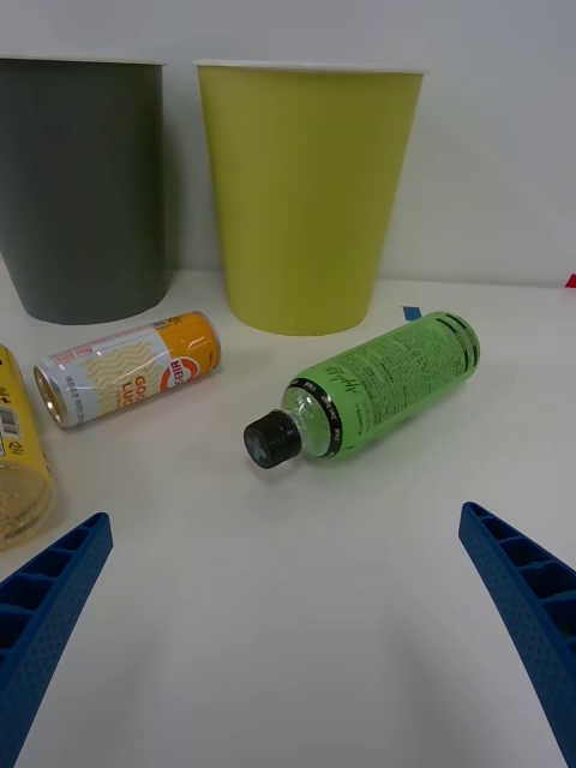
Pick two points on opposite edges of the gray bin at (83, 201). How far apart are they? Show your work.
Actual size ≈ 23.0 cm
Edge pixels: (82, 61), (82, 323)
Apparent size = 323 - 61 = 262 px
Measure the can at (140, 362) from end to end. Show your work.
Actual size ≈ 13.8 cm
Edge pixels: (42, 398), (216, 336)
Apparent size = √((216 - 42)² + (398 - 336)²) = 185 px
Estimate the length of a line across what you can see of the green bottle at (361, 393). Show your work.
Actual size ≈ 6.1 cm
Edge pixels: (342, 354), (382, 434)
Apparent size = √((382 - 342)² + (434 - 354)²) = 89 px
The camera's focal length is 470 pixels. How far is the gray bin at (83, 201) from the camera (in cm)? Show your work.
Depth = focal length × actual size / apparent size = 470 × 23.0 / 262 = 41.3 cm
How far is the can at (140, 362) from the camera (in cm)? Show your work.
Depth = focal length × actual size / apparent size = 470 × 13.8 / 185 = 35.1 cm
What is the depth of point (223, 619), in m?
0.230
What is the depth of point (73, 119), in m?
0.373
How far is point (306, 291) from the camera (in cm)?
44.8
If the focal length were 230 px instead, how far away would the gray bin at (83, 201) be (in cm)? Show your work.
Depth = focal length × actual size / apparent size = 230 × 23.0 / 262 = 20.2 cm
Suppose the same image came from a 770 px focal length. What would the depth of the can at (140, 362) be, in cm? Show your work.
Depth = focal length × actual size / apparent size = 770 × 13.8 / 185 = 57.4 cm
